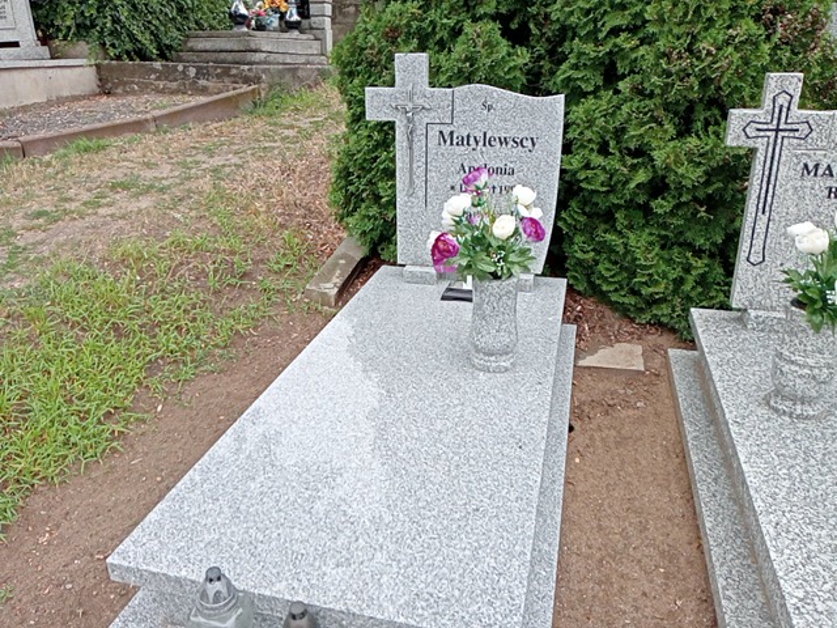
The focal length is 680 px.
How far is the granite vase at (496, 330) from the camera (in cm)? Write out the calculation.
Opposite edges: (495, 280), (495, 372)
Actual span ≈ 28.4 cm
Span in pixels = 372 - 280 = 92 px
Depth = focal length * actual span / span in pixels = 680 * 28.4 / 92 = 209.9 cm
